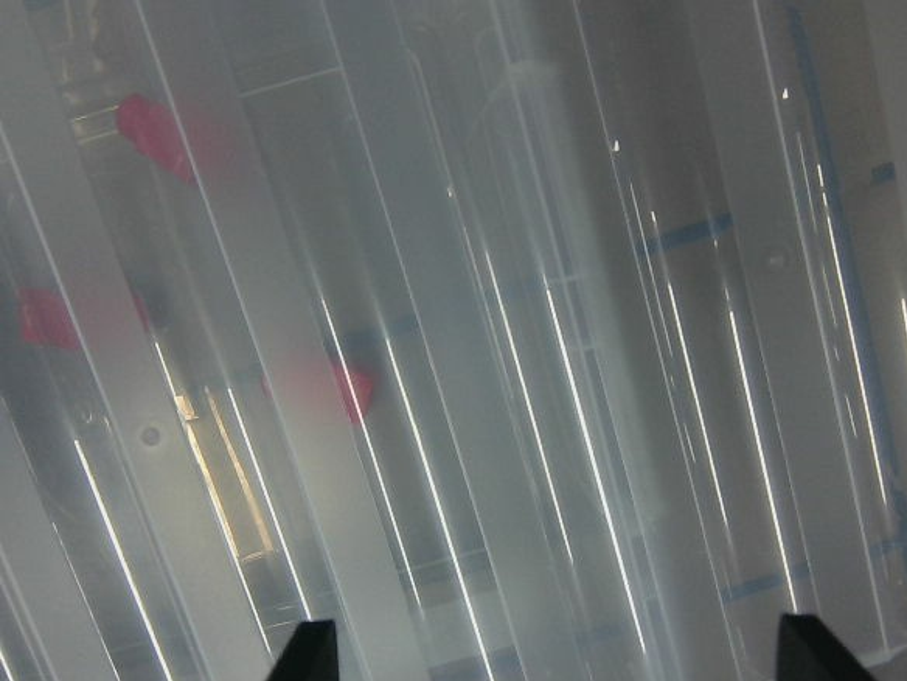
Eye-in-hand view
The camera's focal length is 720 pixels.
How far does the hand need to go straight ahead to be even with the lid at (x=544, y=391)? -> That'd be 300 mm.
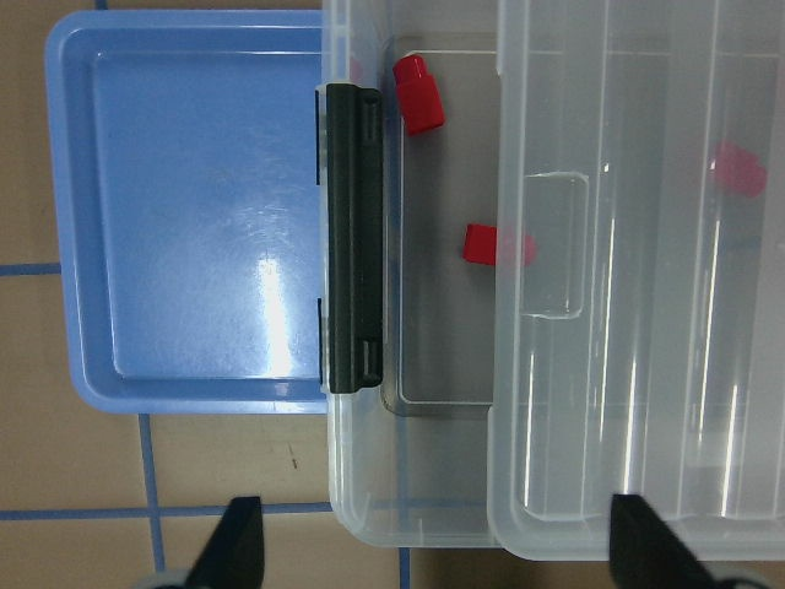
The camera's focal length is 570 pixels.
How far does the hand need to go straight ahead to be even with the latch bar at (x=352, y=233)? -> That'd be 178 mm.
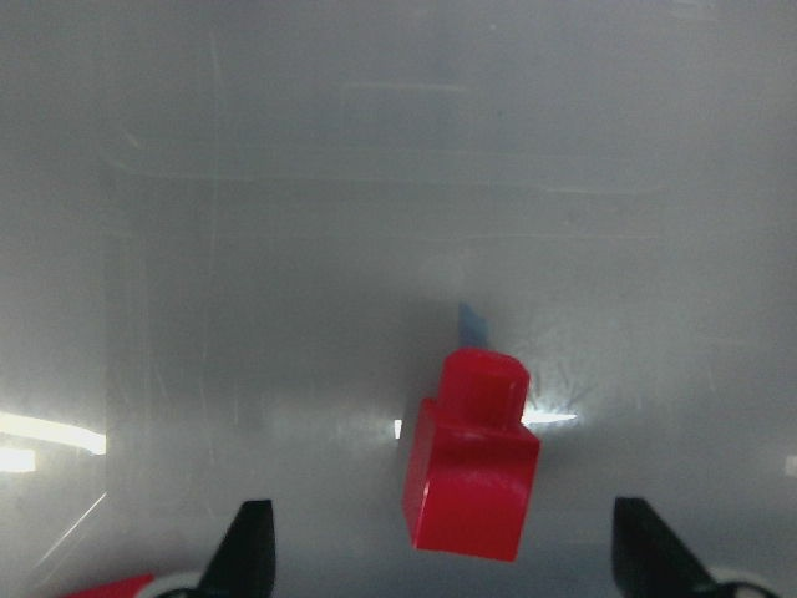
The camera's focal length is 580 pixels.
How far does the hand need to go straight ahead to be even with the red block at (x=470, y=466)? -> That'd be 6 mm.
